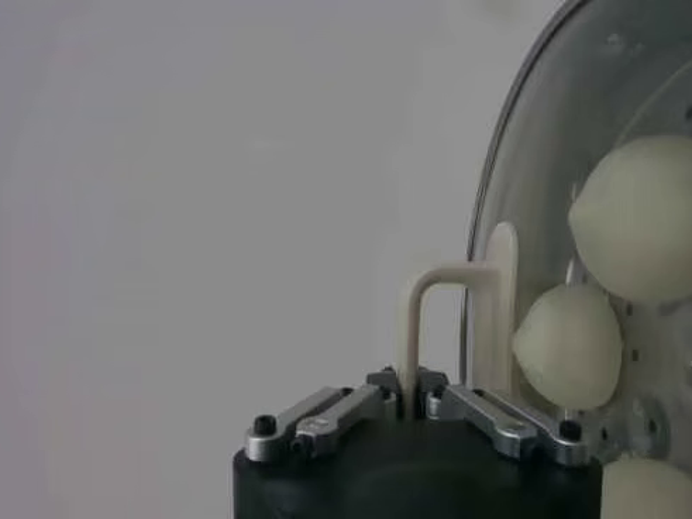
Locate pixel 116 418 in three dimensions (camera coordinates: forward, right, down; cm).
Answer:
(55.2, -26.2, 18.1)

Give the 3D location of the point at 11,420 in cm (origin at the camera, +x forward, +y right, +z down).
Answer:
(55.6, -37.7, 18.3)

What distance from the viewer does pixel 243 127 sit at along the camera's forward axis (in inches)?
21.47

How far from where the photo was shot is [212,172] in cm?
54.9

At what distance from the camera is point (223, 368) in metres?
0.545

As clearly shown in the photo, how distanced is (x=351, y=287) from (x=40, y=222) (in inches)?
14.35

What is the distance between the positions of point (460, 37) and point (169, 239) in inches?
15.81

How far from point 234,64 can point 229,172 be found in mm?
124

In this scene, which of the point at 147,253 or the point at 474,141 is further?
the point at 147,253

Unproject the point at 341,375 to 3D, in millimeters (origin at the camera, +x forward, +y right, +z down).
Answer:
(535, -4, 133)

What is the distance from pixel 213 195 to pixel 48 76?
0.235 m

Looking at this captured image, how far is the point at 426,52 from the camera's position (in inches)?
20.27

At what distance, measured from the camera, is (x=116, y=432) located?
1.808ft

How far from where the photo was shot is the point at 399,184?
527 mm

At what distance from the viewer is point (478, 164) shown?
514mm

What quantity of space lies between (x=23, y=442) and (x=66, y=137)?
0.350 m

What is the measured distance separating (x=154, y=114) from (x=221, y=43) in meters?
0.114

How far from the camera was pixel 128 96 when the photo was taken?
556mm

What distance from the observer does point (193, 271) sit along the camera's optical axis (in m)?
0.549

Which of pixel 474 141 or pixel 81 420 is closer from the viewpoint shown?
pixel 474 141

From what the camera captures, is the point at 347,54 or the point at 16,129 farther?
the point at 16,129
